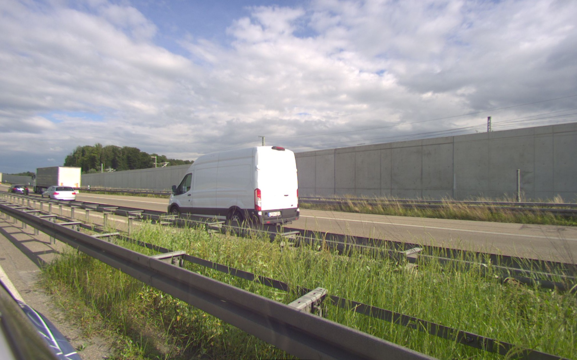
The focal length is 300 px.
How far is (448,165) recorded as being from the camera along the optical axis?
21.9m

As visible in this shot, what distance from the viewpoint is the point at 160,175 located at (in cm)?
4953

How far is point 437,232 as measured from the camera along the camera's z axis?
34.0ft

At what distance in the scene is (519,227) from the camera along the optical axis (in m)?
12.2

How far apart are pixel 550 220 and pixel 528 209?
0.93 meters

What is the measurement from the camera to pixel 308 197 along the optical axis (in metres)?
7.56

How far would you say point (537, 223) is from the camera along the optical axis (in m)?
13.7

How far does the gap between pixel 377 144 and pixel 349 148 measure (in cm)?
1907

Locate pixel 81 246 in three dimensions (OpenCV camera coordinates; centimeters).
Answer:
(-480, 155, 710)

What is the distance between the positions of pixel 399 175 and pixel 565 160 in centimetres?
976

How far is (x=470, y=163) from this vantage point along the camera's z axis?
20967 mm

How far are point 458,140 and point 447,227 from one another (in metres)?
12.4

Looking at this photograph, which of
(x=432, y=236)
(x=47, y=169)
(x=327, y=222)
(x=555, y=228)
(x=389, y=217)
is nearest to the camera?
(x=327, y=222)

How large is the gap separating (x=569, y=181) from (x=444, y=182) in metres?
6.68

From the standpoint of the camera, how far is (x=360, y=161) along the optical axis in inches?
315

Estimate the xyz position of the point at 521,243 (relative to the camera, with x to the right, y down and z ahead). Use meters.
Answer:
(6.42, 1.70, 8.10)

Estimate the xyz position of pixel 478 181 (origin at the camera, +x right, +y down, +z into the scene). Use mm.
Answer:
(13377, 180, 20610)

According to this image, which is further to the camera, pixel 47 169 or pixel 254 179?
pixel 47 169

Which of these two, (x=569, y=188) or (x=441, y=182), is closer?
(x=569, y=188)

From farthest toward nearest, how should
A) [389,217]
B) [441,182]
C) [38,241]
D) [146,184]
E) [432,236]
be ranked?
[146,184]
[441,182]
[389,217]
[432,236]
[38,241]

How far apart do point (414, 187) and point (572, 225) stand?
424 inches

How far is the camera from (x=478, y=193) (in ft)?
67.5

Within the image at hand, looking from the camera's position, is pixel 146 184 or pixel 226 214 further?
pixel 146 184
